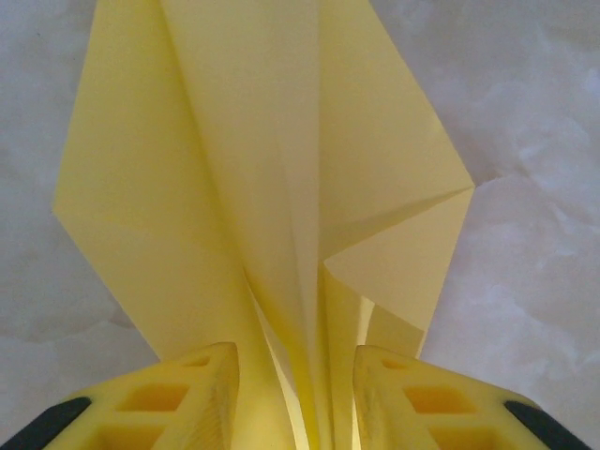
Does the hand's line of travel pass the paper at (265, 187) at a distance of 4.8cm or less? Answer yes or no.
yes
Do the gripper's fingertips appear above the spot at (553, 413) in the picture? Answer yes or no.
Yes.
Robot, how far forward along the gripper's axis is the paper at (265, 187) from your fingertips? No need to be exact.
Approx. 3cm.
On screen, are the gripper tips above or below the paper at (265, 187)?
Below.
